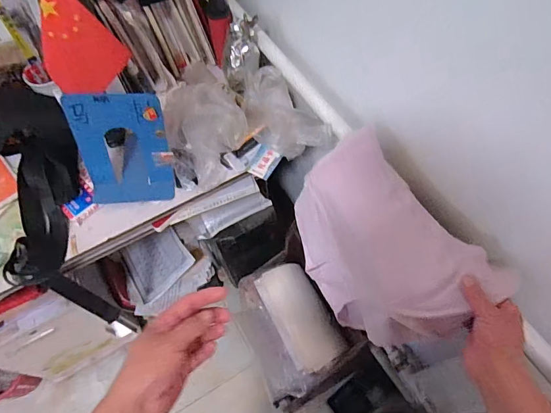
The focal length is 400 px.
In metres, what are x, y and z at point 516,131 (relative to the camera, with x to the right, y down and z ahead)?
(0.412, -0.128, 0.661)

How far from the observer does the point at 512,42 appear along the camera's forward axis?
638 mm

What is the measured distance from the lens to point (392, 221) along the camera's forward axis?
0.60 meters

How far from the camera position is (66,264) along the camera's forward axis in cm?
79.7

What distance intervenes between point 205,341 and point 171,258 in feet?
2.90

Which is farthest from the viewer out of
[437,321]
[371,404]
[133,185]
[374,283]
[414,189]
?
[371,404]

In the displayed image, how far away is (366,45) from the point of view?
0.85 m

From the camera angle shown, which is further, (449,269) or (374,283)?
(374,283)

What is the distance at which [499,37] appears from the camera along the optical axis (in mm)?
654

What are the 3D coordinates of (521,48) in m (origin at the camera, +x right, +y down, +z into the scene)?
(0.399, -0.256, 0.627)

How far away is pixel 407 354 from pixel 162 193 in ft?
2.53

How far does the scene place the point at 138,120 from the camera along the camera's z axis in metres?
0.75

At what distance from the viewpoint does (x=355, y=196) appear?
0.62m

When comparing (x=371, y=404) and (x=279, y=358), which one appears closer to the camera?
(x=279, y=358)

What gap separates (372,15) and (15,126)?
0.77 meters

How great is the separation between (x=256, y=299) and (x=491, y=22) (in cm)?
71.0

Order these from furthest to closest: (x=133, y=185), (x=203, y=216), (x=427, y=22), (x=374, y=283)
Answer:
(x=203, y=216) > (x=133, y=185) > (x=427, y=22) > (x=374, y=283)

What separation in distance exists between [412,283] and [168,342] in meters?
0.34

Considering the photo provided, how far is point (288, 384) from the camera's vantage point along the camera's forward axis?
2.757ft

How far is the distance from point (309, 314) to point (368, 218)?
1.065 ft

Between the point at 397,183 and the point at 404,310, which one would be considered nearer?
the point at 404,310

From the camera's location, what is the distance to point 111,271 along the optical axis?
1325mm

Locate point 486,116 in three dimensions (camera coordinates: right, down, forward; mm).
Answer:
(382, -162, 701)
